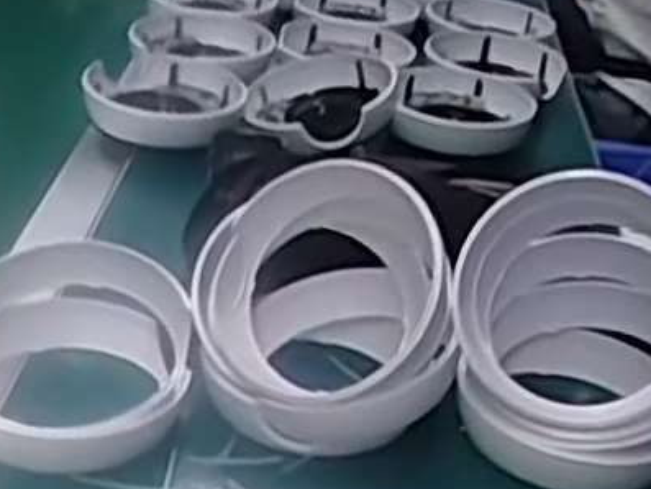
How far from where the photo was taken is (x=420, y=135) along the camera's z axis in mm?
868

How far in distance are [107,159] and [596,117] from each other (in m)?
0.742

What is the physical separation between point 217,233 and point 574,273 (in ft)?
0.625

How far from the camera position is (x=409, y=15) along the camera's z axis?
1069 mm

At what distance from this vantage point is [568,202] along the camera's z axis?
58.5cm

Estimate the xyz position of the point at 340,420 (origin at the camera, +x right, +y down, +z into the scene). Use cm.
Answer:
(0.7, 8.1, 54.3)

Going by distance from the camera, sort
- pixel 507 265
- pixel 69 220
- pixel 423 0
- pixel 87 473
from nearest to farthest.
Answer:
pixel 87 473, pixel 507 265, pixel 69 220, pixel 423 0

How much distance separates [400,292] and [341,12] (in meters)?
0.509

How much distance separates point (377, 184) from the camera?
0.575 m

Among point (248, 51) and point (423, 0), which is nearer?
point (248, 51)

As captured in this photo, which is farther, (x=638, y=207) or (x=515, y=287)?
(x=515, y=287)

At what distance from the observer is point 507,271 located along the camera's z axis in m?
0.611

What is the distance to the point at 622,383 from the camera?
0.643 metres

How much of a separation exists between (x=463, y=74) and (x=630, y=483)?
47.6 centimetres

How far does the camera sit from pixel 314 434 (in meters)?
0.558

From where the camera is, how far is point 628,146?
1.374m

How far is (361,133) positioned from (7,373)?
0.336 metres

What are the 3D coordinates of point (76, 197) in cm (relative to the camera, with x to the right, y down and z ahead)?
(-18.3, -3.4, 86.8)

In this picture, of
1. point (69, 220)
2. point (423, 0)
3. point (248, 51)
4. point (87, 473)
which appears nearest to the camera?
point (87, 473)

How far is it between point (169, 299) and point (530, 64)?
53.5 cm

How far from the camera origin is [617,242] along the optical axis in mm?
615

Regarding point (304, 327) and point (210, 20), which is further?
point (210, 20)

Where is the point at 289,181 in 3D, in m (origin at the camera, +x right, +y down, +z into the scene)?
(-0.018, -0.031, 0.576)
